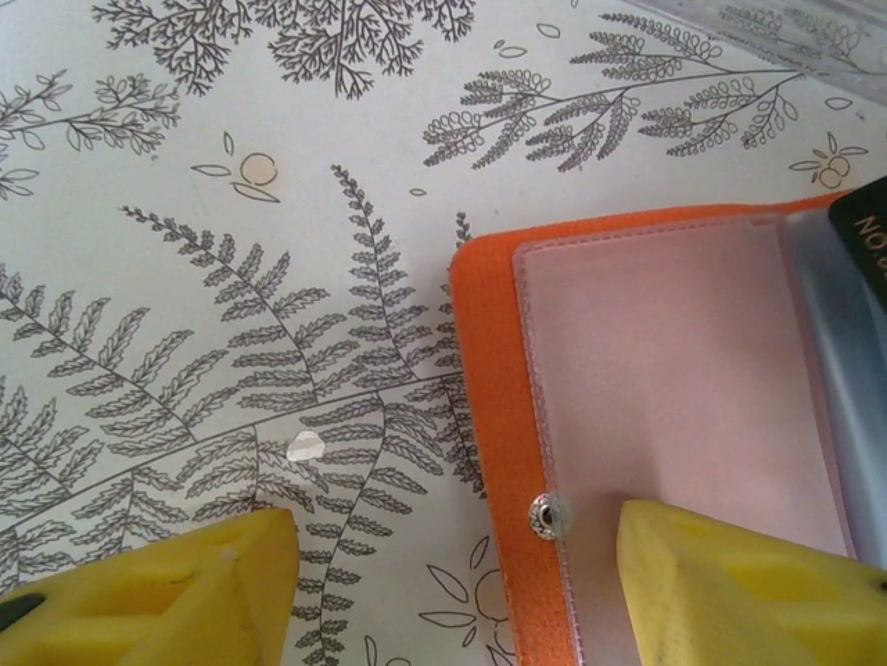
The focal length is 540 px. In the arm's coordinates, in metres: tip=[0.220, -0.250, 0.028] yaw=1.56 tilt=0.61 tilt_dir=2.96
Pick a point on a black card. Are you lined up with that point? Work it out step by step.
Black card: at (857, 215)
Going straight down, the gripper lands at: (449, 516)
Error right in the image ≈ 0.071 m
Error up in the image ≈ 0.054 m
Image right, in the arm's axes = (cos(yaw), sin(yaw)) = (cos(1.56), sin(1.56)) = (0.011, 1.000)
Image up, in the arm's axes = (-sin(yaw), cos(yaw)) = (-1.000, 0.011)
Move = error right × image right + error up × image up = 0.071 × (0.011, 1.000) + 0.054 × (-1.000, 0.011) = (-0.053, 0.072) m
New position = tip + move = (0.220, -0.250) + (-0.053, 0.072) = (0.167, -0.178) m
Length of the move = √((-0.053)² + 0.072²) = 0.089 m
Lined up (within 0.02 m)? 0.089 ≥ 0.02, so no
